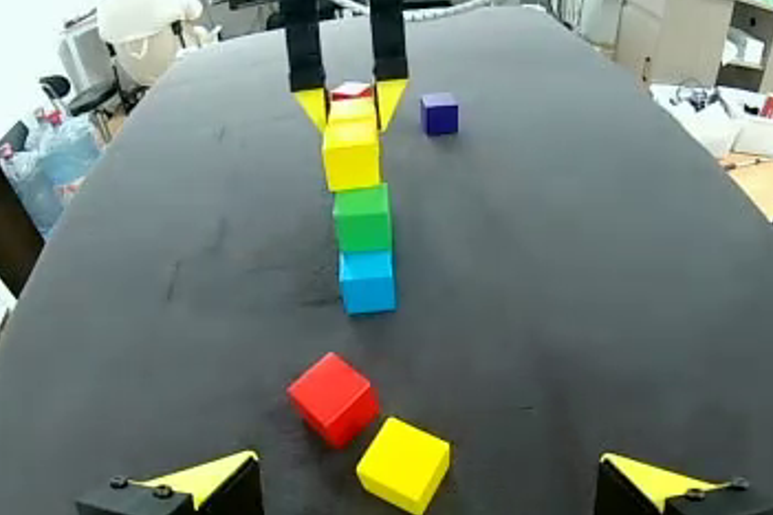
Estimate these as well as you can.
the red cube at pixel column 333, row 397 width (real)	41mm.
the green cube at pixel column 364, row 210 physical width	30mm.
the purple cube at pixel column 437, row 106-the yellow cube at pixel column 401, row 467 closer to camera	The yellow cube.
distance from camera to the red cube at pixel column 333, row 397	215mm.
estimated depth of the green cube at pixel column 364, row 210	256mm.
